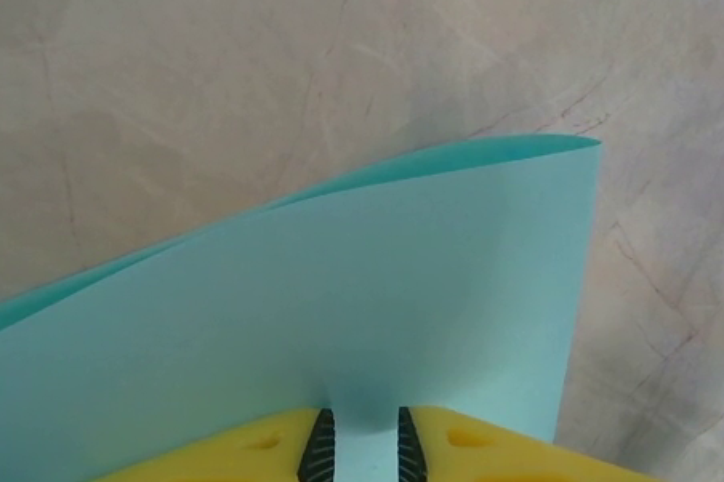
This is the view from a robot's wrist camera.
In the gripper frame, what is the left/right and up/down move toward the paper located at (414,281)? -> right by 0.3 in; up by 0.9 in
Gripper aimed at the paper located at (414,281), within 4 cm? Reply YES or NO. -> YES
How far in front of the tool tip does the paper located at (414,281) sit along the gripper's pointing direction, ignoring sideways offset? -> approximately 0.3 in
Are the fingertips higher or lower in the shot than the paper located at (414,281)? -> lower
